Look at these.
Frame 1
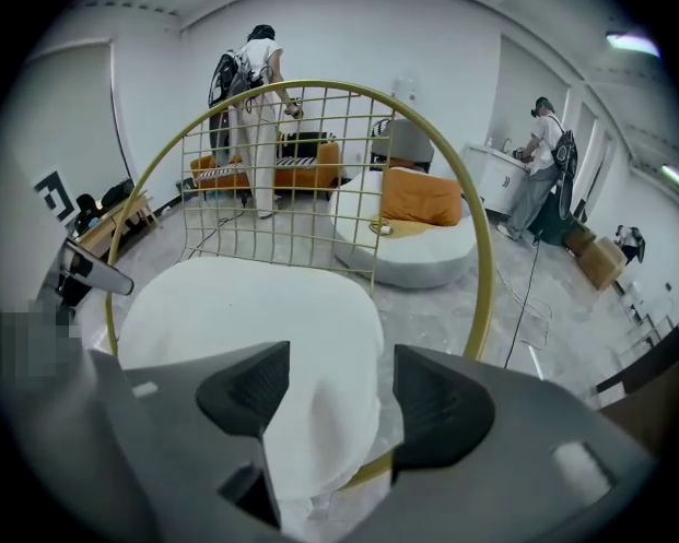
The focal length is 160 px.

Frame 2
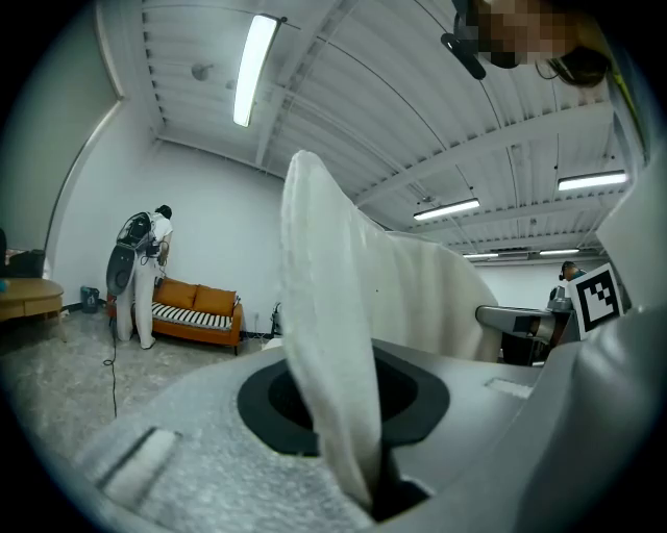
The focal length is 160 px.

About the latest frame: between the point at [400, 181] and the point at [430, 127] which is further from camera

point at [400, 181]

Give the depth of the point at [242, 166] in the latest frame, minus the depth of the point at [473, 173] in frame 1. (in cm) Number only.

89.4

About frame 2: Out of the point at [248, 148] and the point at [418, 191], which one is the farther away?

point at [418, 191]

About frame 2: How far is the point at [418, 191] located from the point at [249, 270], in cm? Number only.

335.2

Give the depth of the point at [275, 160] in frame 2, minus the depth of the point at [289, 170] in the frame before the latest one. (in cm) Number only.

106.4

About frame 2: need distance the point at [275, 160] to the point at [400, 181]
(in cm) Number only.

222.1

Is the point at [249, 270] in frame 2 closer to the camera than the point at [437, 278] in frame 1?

no

